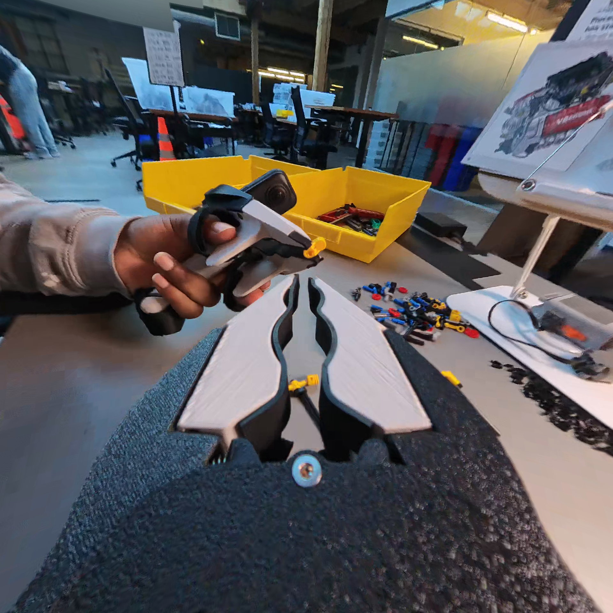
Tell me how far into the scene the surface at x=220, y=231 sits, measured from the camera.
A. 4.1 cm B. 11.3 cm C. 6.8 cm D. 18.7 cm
D
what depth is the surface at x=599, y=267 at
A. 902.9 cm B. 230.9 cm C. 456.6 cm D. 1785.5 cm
B
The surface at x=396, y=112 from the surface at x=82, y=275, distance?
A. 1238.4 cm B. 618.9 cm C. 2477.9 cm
B
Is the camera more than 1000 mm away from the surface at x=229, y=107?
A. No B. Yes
B
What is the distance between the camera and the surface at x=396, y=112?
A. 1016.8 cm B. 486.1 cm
B
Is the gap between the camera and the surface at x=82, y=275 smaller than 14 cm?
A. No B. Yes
A
